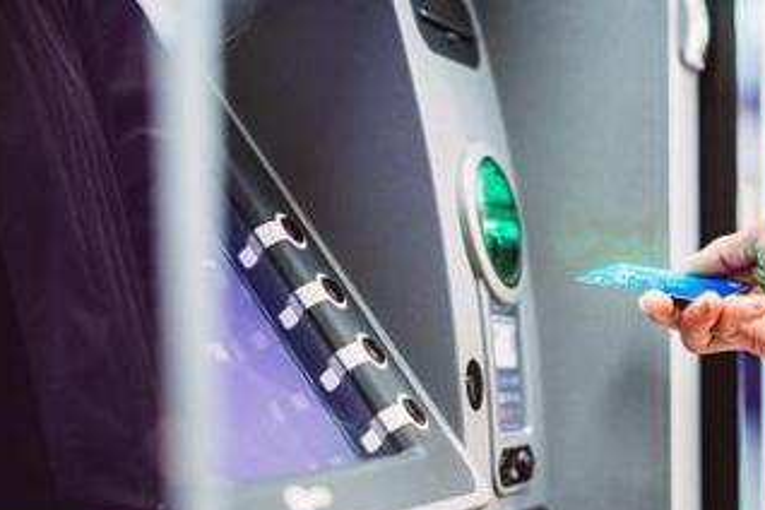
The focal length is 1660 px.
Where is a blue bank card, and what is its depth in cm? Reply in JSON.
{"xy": [660, 280], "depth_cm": 83.3}
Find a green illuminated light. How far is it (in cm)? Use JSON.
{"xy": [499, 222], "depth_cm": 88.4}
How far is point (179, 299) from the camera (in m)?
0.57
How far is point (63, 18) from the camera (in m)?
0.77
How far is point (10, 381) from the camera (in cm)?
72.9
